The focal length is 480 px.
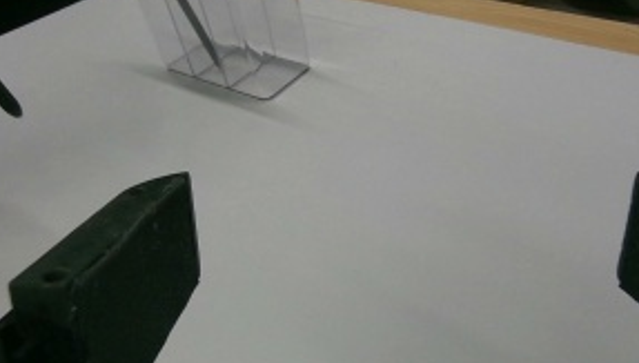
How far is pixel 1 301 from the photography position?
274 mm

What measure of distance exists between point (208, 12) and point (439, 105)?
0.180m

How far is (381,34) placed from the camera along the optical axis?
43.6cm

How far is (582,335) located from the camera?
20.8 cm

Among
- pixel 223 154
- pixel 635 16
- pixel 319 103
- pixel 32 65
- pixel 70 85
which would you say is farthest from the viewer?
pixel 635 16

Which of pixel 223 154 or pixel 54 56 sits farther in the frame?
pixel 54 56

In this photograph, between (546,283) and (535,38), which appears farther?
(535,38)

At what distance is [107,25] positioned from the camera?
1.744 feet

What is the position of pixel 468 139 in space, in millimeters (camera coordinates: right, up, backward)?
(100, 28, -316)

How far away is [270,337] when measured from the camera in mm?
234

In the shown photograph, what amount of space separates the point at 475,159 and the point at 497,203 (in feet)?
0.131

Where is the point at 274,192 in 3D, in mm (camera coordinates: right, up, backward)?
(-27, -7, -305)

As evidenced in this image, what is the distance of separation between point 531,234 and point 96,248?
0.233 metres

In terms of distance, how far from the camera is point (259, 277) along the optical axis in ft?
0.852

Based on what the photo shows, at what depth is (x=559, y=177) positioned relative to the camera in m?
0.278

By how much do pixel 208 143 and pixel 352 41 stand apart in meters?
0.171

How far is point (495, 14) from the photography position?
0.473 metres

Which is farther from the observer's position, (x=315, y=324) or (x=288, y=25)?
(x=288, y=25)

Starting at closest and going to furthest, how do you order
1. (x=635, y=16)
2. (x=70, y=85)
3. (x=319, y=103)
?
(x=319, y=103) → (x=70, y=85) → (x=635, y=16)

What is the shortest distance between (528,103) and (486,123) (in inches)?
1.57

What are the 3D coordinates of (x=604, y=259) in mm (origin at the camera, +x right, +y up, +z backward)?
(145, -40, -234)

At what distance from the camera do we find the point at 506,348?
0.210m

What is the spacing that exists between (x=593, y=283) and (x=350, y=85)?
0.228 meters
